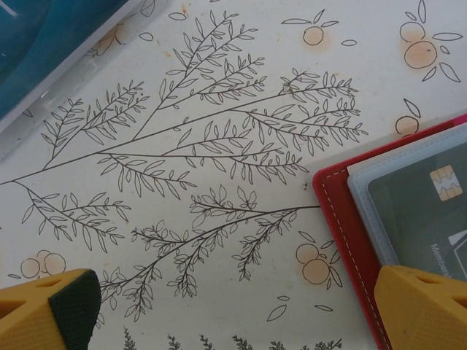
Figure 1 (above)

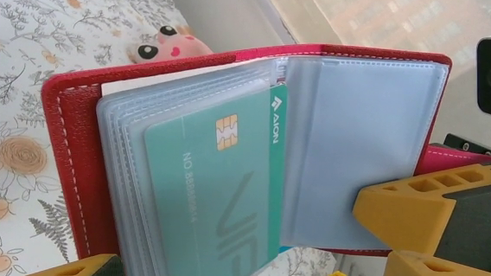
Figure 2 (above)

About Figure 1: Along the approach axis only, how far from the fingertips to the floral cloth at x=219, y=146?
4 cm
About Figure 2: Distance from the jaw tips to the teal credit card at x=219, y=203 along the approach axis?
3 cm
